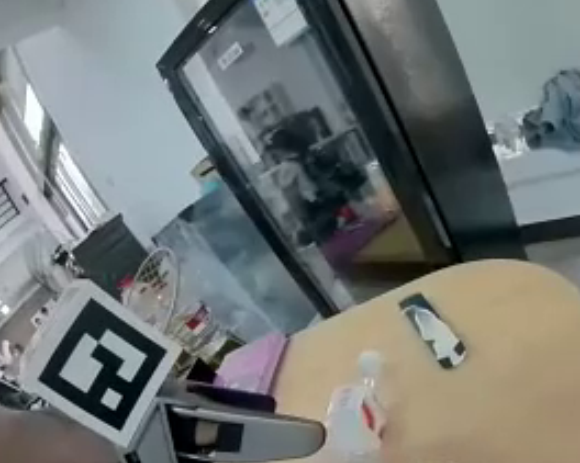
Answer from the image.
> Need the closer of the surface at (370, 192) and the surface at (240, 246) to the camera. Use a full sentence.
From the camera's viewpoint, the closer of the surface at (370, 192) and the surface at (240, 246) is the surface at (370, 192).
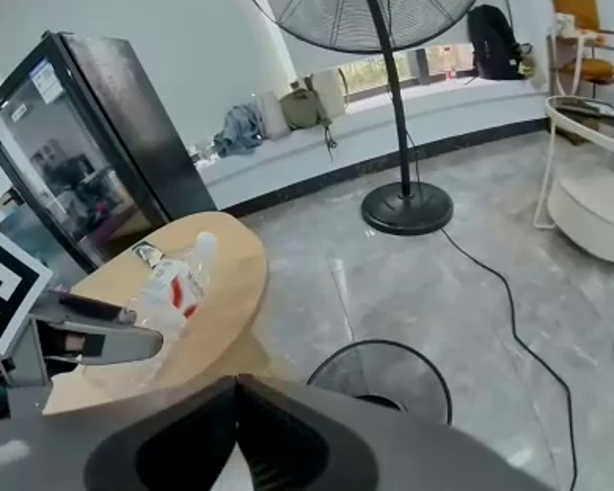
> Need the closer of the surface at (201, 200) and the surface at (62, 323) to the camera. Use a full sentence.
From the camera's viewpoint, the closer of the surface at (201, 200) and the surface at (62, 323) is the surface at (62, 323).
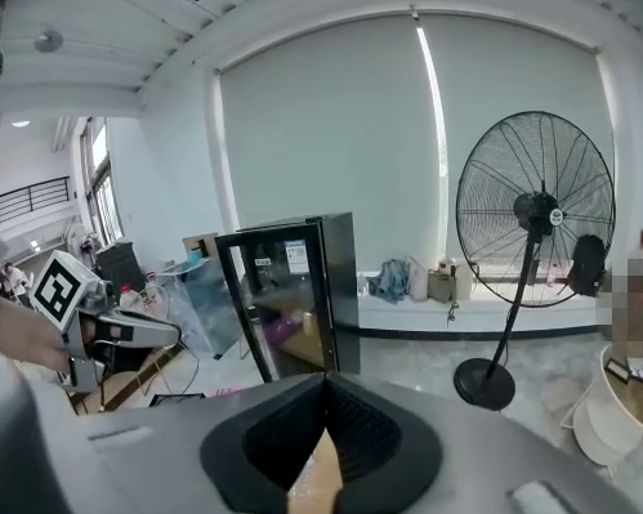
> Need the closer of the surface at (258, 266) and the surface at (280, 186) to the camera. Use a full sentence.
From the camera's viewpoint, the closer of the surface at (258, 266) and the surface at (280, 186) is the surface at (258, 266).
